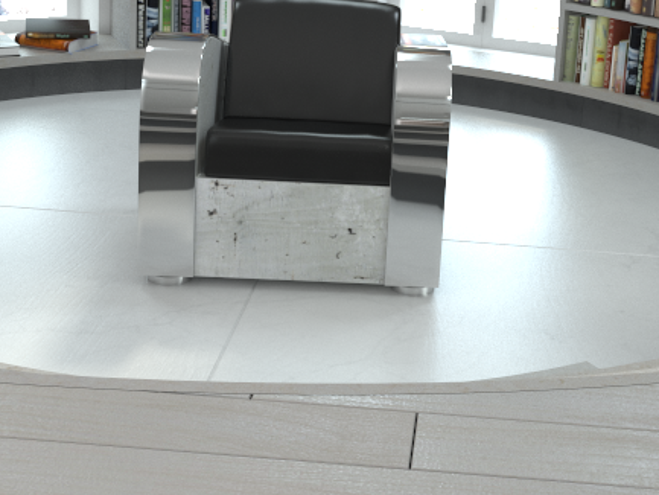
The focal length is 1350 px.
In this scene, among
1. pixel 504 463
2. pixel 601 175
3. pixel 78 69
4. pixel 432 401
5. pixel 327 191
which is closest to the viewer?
pixel 504 463

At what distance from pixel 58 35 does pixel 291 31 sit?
6.22ft

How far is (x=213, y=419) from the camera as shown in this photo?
1551 mm

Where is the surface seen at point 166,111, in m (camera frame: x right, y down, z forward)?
(-0.43, -0.36, 3.58)

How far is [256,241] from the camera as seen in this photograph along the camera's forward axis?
370cm

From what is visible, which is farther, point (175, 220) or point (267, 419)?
point (175, 220)

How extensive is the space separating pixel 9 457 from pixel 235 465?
9.1 inches

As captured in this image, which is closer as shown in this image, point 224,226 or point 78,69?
point 224,226

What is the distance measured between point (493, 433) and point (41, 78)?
14.4 ft

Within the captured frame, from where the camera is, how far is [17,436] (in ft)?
4.94

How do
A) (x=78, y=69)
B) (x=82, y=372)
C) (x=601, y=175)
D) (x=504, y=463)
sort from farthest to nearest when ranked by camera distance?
1. (x=78, y=69)
2. (x=601, y=175)
3. (x=82, y=372)
4. (x=504, y=463)

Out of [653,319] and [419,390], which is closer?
[419,390]

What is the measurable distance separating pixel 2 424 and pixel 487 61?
15.0 ft

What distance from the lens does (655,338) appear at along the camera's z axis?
139 inches

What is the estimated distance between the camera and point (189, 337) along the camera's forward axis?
3449 millimetres

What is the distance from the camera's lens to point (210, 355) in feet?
11.0

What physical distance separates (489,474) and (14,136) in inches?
154

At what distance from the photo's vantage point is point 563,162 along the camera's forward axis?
5054mm

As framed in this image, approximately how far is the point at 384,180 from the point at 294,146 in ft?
0.84

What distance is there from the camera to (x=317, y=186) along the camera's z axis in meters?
3.64

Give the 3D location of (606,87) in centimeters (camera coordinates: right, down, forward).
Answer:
(115, -66, 549)

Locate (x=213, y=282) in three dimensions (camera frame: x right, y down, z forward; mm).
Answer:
(-315, 93, 3795)

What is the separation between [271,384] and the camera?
1.64m
